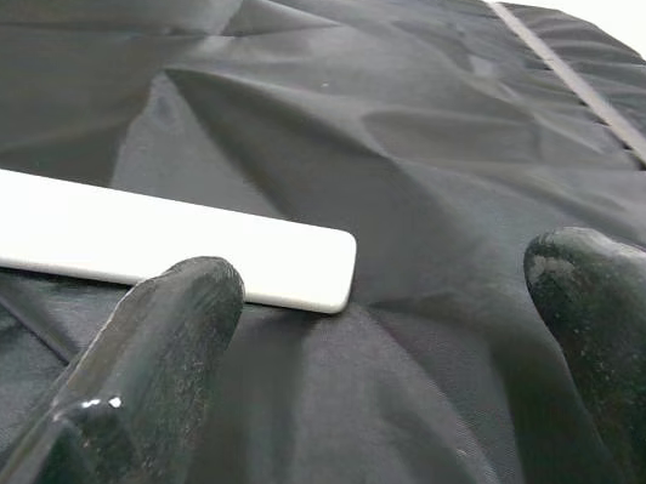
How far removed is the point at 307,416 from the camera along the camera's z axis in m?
0.102

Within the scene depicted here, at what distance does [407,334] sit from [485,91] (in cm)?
19.9

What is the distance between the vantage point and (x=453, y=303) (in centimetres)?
12.1

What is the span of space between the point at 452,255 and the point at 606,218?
0.228ft

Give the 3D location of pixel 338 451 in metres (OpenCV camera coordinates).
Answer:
(0.003, 0.040, 0.096)

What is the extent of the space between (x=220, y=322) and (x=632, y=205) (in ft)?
0.547

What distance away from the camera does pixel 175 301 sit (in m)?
0.076

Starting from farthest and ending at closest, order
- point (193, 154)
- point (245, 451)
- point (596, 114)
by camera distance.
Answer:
point (596, 114)
point (193, 154)
point (245, 451)

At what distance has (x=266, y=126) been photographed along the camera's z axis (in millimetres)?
181

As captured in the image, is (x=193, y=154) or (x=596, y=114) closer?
(x=193, y=154)

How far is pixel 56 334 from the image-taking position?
0.110 metres

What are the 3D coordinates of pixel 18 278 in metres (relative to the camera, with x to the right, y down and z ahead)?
(-0.070, 0.008, 0.117)

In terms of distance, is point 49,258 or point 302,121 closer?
point 49,258

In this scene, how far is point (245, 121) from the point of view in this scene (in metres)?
0.182

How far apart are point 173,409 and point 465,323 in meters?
0.071

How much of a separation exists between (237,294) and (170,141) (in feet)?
0.313

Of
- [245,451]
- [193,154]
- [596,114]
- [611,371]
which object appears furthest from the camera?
[596,114]

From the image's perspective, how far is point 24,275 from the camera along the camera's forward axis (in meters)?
0.117

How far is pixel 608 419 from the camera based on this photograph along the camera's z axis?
7.2 cm

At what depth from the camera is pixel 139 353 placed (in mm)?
65

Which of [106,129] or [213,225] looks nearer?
[213,225]

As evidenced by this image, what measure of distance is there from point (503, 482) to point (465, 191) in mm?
97

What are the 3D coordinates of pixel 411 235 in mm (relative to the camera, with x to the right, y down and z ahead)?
(25, -2, 142)
